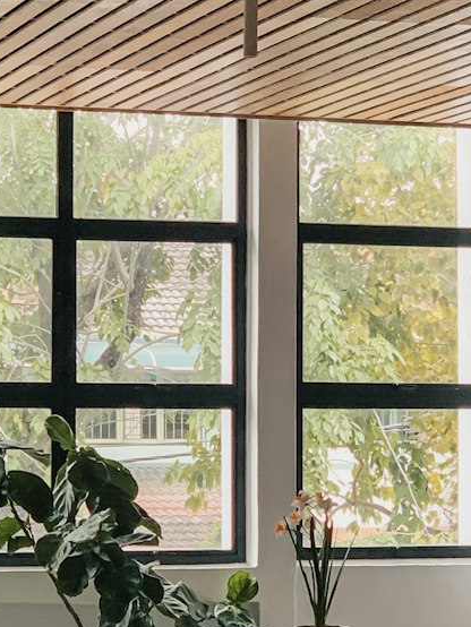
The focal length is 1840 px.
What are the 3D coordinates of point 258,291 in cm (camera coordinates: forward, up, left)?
(908, 11, -11)

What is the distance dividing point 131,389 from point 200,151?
4.10ft

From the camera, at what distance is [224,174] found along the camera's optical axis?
9.30 m

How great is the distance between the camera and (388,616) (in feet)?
30.1

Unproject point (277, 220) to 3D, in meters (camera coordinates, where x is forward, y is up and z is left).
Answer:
(9.17, 0.46, -0.21)

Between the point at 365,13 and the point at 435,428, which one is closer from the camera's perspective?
the point at 365,13

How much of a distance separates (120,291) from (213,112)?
1.06 metres

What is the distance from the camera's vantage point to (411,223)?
9557 millimetres

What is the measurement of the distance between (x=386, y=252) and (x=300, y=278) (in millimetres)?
497

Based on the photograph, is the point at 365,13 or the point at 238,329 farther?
the point at 238,329

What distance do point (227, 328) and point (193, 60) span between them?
6.94ft

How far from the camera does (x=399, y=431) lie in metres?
9.46

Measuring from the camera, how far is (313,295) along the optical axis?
30.7 feet

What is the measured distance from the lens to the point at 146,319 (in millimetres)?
9153

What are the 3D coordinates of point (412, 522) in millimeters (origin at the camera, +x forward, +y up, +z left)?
(9438, -1074, -911)

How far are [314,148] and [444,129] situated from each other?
72 centimetres

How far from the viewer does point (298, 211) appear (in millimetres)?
9258

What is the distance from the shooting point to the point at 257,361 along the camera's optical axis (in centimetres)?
905

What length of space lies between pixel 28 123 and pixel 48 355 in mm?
1133

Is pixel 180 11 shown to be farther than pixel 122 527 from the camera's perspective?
No

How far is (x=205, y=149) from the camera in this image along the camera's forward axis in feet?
30.5
